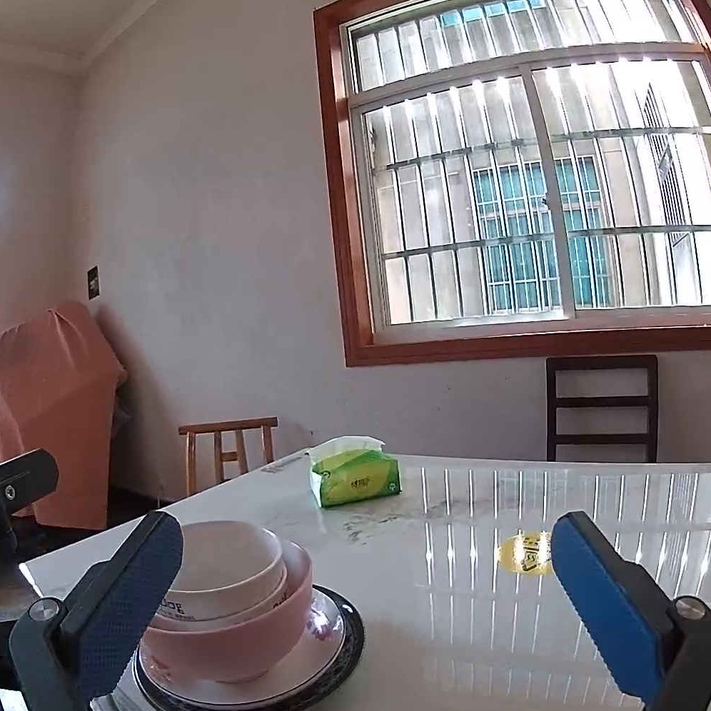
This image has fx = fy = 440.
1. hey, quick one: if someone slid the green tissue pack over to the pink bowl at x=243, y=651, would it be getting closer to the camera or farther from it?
closer
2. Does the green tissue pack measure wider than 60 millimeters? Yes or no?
Yes.
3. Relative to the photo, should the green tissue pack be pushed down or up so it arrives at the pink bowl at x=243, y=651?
down
